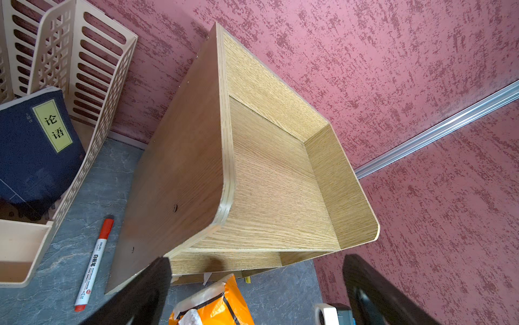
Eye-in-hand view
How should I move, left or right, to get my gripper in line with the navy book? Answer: left
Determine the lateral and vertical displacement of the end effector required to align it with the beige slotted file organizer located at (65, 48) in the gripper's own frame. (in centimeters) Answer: left: 32.2, up: 10.9
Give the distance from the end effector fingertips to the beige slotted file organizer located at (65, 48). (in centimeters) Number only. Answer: 44.7
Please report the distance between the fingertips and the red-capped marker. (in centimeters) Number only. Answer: 40.2
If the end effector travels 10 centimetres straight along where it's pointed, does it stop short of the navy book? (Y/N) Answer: Y.
